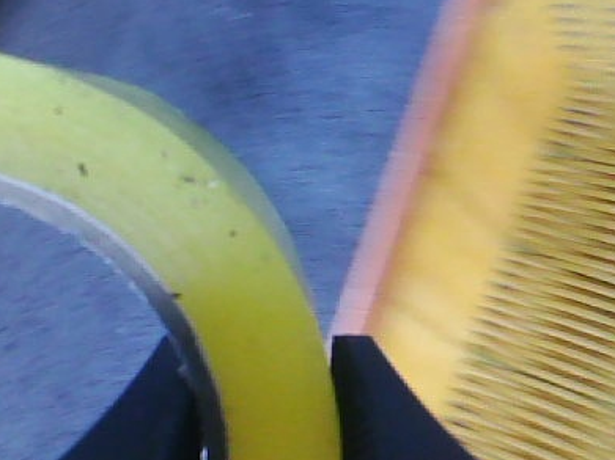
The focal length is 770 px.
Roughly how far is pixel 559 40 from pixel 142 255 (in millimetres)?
231

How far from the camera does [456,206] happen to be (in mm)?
258

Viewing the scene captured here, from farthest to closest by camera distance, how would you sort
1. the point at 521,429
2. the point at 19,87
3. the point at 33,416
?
the point at 33,416 → the point at 521,429 → the point at 19,87

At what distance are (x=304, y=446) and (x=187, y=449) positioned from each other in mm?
14

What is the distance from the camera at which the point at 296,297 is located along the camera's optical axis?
0.296 ft

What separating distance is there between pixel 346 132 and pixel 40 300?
0.499 feet

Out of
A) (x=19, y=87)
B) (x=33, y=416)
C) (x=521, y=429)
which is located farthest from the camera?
(x=33, y=416)

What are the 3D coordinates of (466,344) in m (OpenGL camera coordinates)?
(0.055, -0.040, -0.275)

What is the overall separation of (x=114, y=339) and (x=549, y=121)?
0.194m

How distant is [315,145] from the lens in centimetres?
33.4

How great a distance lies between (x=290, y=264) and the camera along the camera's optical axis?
90mm

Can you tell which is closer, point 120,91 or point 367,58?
point 120,91

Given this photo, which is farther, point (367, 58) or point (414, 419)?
point (367, 58)

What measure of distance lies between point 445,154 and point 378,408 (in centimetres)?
17.5

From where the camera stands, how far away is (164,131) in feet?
0.278

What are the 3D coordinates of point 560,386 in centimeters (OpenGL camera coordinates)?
(9.1, -5.6, -28.8)

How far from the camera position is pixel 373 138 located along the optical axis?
0.332 metres

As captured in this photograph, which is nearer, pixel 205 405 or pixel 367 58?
pixel 205 405

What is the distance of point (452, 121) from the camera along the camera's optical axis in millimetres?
258

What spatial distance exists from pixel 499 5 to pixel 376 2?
87 mm

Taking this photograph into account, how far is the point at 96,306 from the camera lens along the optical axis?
0.330 meters

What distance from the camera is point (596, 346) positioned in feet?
0.950

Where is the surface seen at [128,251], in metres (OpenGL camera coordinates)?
(-0.020, -0.002, -0.085)
